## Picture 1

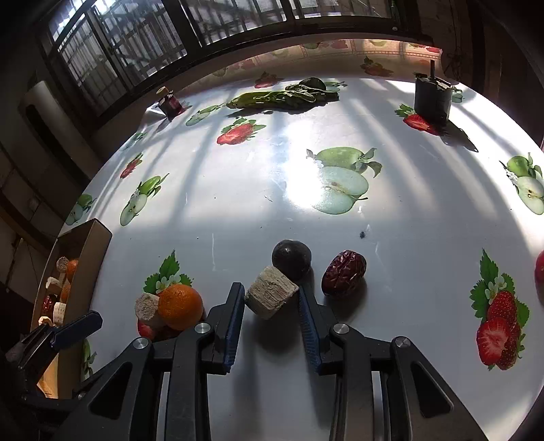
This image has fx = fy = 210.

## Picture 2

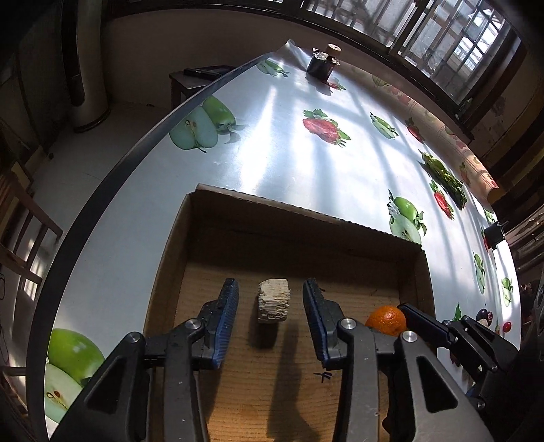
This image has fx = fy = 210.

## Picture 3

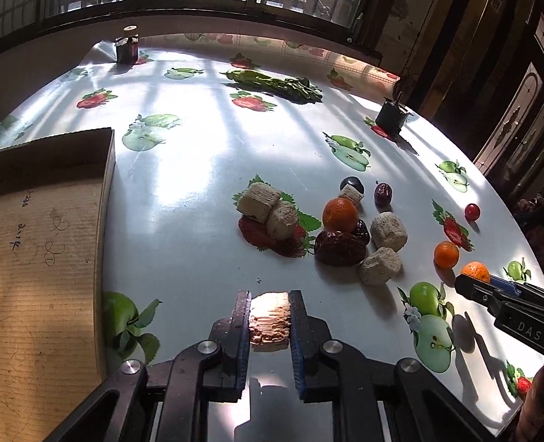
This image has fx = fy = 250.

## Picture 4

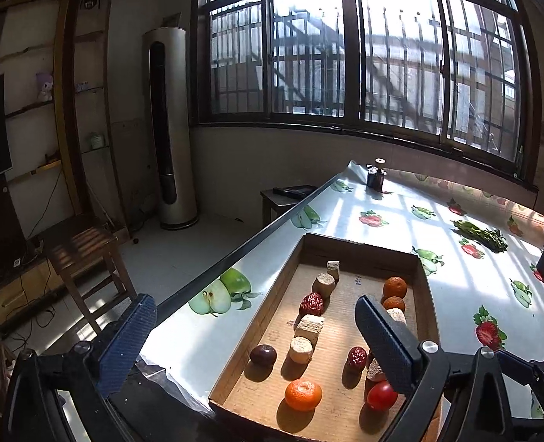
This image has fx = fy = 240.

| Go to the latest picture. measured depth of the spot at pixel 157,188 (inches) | 72 |
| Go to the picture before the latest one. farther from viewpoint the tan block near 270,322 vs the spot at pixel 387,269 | spot at pixel 387,269 |
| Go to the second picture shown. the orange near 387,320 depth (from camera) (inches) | 5 |
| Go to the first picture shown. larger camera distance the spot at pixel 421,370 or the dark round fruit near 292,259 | dark round fruit near 292,259 |
